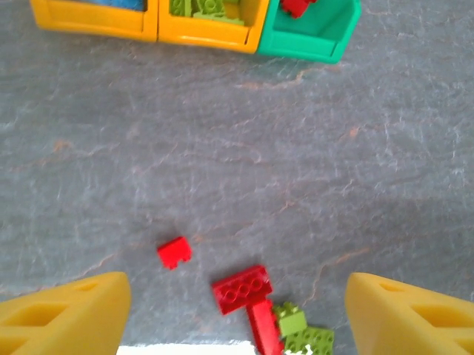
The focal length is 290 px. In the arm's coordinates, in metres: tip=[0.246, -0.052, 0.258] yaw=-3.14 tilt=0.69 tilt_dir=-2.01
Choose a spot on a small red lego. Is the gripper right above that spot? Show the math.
Small red lego: at (176, 251)
Spot straight below the gripper: (169, 246)
Error right in the picture ~ 0.007 m
Error up in the picture ~ -0.005 m
Picture right, in the arm's axes = (cos(yaw), sin(yaw)) = (cos(-3.14), sin(-3.14)) = (-1.000, -0.002)
Picture up, in the arm's axes = (-sin(yaw), cos(yaw)) = (0.002, -1.000)
Move = error right * picture right + error up * picture up = 0.007 * (-1.000, -0.002) + (-0.005) * (0.002, -1.000) = (-0.007, 0.005) m
Goal = tip + move = (0.246, -0.052) + (-0.007, 0.005) = (0.239, -0.047) m
Length of the move = sqrt((-0.007)**2 + 0.005**2) = 0.009 m
Lined up (within 0.02 m)? 0.009 < 0.02, so yes
